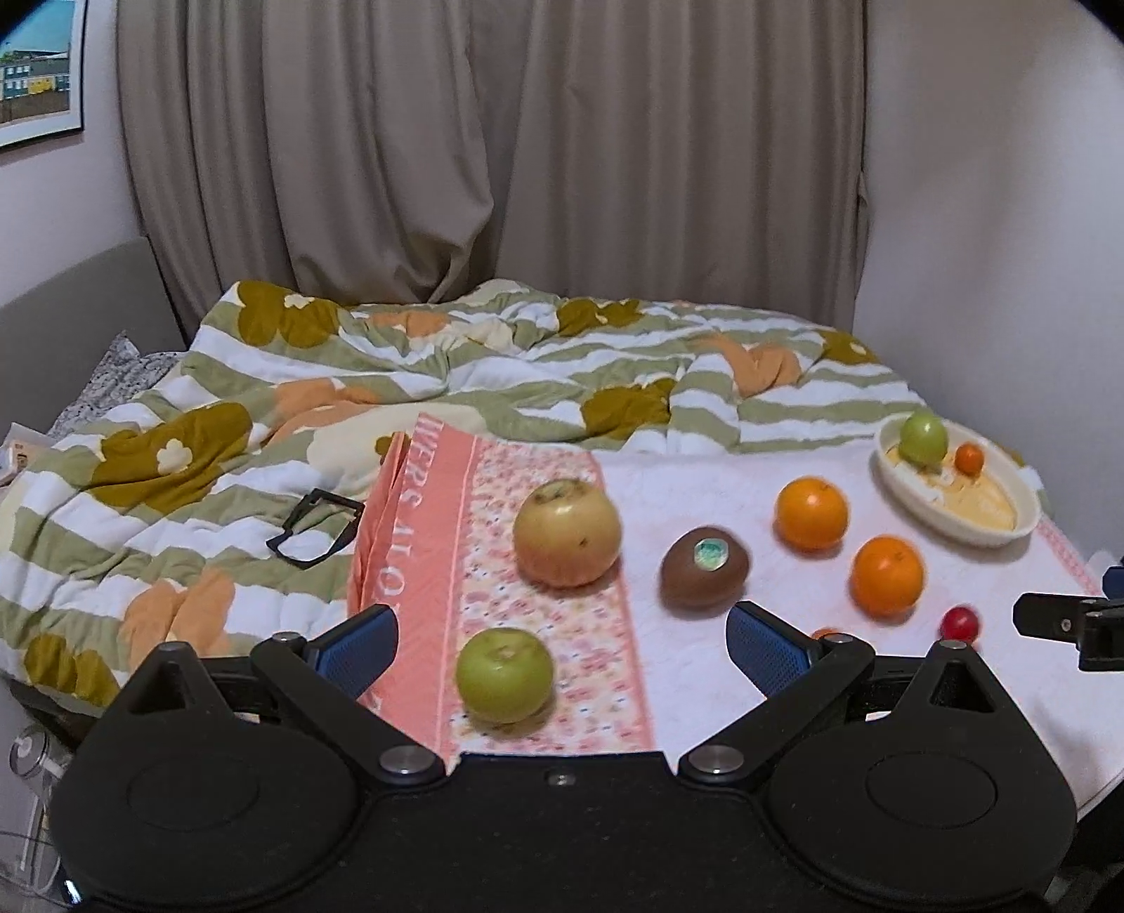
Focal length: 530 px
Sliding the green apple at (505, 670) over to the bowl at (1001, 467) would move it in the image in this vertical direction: up.
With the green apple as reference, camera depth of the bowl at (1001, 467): farther.
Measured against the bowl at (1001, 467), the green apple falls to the left in the image.
